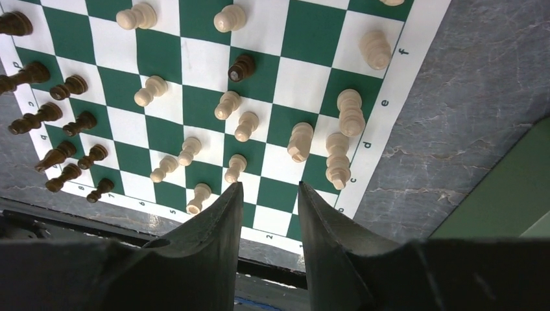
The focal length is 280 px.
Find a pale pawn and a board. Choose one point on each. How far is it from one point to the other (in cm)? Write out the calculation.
Pale pawn: at (138, 16), depth ≈ 18.5 cm
Board: at (298, 35), depth ≈ 18.9 cm
Difference in the image plane ≈ 10.8 cm
Depth difference = 18.9 − 18.5 = 0.4 cm
Total distance = √(difference in the image plane² + depth difference²) = √(10.8² + 0.4²) = 10.8 cm
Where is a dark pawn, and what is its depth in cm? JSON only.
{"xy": [48, 113], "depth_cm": 25.3}
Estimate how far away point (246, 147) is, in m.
0.247
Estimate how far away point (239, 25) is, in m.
0.185
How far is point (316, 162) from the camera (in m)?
0.242
